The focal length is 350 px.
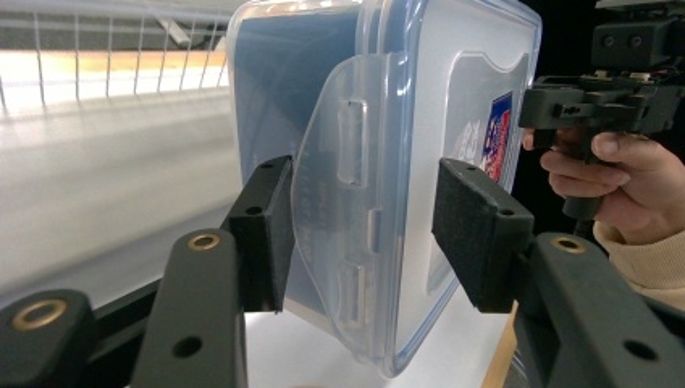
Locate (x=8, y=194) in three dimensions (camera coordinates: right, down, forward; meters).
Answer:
(-0.236, 0.000, 0.246)

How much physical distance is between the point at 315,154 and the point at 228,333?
0.070 metres

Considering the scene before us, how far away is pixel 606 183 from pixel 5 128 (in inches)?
18.65

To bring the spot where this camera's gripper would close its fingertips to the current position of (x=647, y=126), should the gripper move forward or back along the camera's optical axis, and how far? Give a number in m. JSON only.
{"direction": "forward", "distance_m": 0.109}

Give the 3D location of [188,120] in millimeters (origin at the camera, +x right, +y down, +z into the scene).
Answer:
(-168, -80, 380)

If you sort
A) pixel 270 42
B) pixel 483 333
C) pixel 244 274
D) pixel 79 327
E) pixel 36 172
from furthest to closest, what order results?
pixel 483 333
pixel 36 172
pixel 270 42
pixel 244 274
pixel 79 327

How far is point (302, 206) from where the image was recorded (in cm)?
12.7

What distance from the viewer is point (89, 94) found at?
33.6cm

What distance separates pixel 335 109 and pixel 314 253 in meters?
0.056

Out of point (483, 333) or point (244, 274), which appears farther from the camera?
point (483, 333)

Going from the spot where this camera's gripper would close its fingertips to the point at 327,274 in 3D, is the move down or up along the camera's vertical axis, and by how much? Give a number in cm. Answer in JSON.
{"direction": "down", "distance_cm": 3.4}

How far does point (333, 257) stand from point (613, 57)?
0.277 meters

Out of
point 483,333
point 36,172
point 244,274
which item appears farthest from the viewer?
point 483,333

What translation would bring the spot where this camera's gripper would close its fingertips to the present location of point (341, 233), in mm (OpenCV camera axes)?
(-5, 18, 10)

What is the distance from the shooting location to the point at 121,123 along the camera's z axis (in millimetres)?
333

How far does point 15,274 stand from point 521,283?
285 mm

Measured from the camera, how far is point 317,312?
0.494 feet

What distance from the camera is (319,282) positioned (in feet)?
0.444

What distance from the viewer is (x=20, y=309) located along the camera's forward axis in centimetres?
5.8

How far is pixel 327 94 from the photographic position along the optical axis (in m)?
0.103

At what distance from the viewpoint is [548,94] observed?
8.04 inches

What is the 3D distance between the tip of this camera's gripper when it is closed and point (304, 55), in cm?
4.2

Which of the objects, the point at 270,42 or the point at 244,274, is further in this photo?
the point at 270,42

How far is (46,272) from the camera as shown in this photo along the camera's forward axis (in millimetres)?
229

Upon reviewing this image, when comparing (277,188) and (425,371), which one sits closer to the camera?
(277,188)

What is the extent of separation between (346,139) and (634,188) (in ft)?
0.925

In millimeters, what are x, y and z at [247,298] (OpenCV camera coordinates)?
(-23, 25, 85)
